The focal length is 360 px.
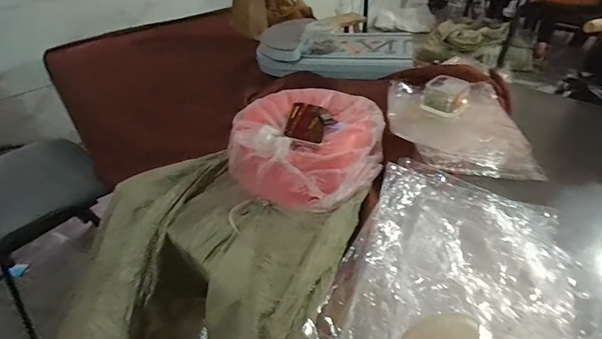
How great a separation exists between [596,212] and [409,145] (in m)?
0.348

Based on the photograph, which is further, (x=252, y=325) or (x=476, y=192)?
(x=476, y=192)

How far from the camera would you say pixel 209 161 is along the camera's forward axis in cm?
81.1

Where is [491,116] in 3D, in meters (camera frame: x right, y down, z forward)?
(0.472, -0.131, 0.889)

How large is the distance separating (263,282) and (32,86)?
192.1 centimetres

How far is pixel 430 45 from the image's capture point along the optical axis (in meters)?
2.372

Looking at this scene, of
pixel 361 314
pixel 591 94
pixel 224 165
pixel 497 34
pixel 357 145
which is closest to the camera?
pixel 361 314

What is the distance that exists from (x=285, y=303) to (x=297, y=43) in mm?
810

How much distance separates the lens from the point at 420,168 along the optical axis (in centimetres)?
66.7

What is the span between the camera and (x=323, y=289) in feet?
1.782

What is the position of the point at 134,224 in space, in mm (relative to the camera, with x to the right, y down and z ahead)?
(-323, 107, 700)

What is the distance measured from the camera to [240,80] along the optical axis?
1.601 meters

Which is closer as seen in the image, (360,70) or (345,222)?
(345,222)

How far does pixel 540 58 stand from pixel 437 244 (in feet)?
7.434

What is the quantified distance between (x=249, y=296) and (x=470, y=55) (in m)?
2.210

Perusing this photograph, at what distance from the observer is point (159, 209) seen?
0.695m

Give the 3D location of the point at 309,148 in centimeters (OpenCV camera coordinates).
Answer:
(1.6, -3.7, 64.8)

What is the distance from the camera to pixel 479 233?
59.3 centimetres

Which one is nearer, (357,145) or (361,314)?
(361,314)

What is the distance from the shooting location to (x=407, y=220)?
61.6 cm

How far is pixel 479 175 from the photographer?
727 millimetres

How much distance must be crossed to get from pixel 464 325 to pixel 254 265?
0.326 m

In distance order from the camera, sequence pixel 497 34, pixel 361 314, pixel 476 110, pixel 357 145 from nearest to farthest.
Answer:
pixel 361 314 → pixel 357 145 → pixel 476 110 → pixel 497 34
